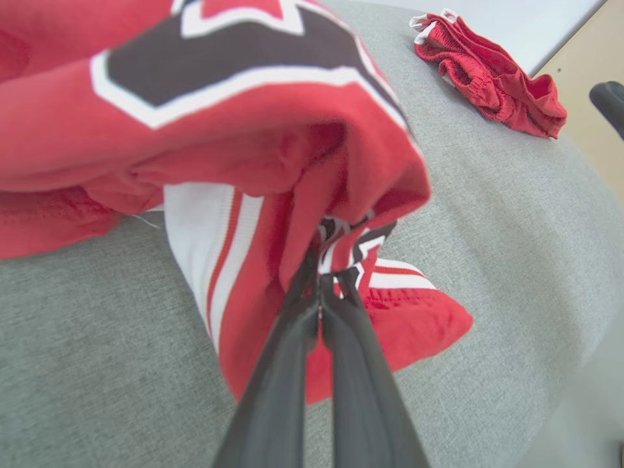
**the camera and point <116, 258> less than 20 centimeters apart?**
yep

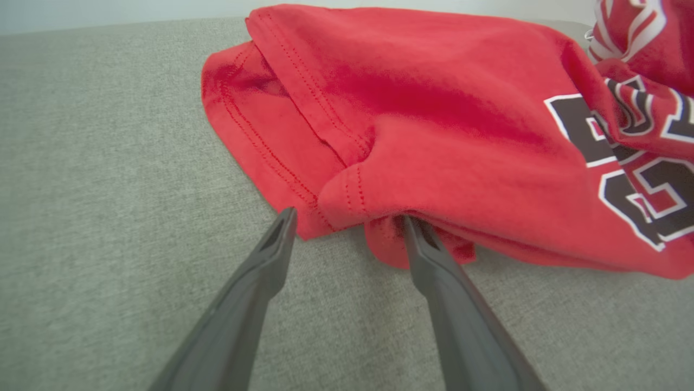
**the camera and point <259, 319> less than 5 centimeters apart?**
nope

